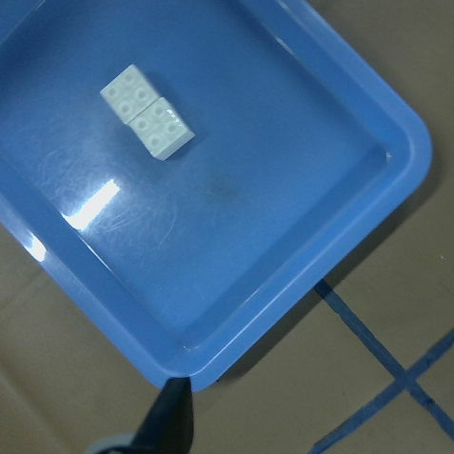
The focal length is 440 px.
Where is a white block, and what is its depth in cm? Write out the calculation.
Location: (159, 126)
Edge pixels: (144, 109), (176, 148)
Size in pixels = sqrt((176 - 144)**2 + (148 - 109)**2) = 50 px
Physical size ~ 3.6 cm
Depth = focal length * physical size / size in pixels = 440 * 3.6 / 50 = 31.7 cm
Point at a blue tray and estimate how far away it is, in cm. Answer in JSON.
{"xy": [185, 253], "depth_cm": 34.4}
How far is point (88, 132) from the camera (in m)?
0.350
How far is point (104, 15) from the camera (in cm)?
34.9
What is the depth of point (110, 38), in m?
0.348
